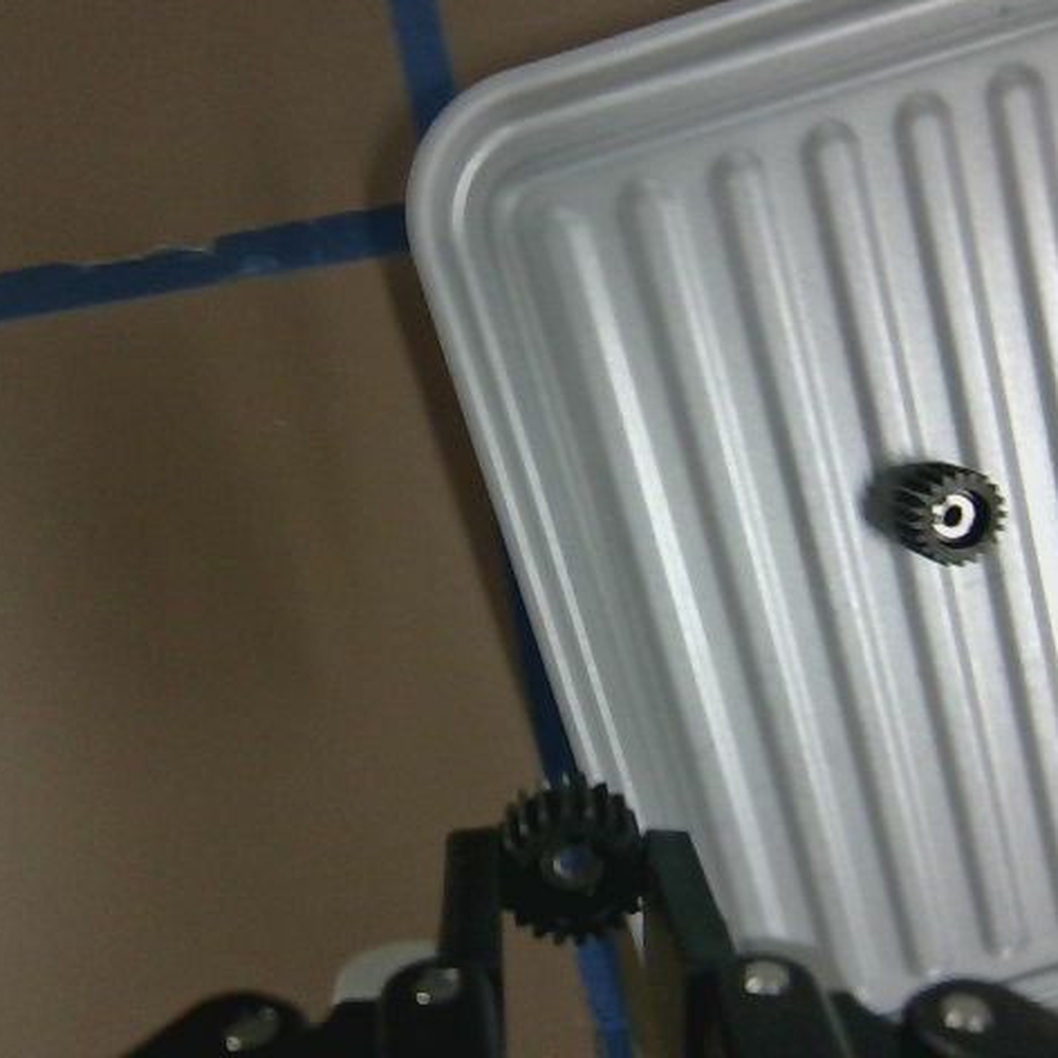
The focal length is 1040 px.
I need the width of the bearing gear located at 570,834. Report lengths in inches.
The width of the bearing gear located at 570,834 is 0.8 inches.
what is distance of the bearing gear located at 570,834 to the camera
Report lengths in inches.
The estimated depth of the bearing gear located at 570,834 from the camera is 5.7 inches.
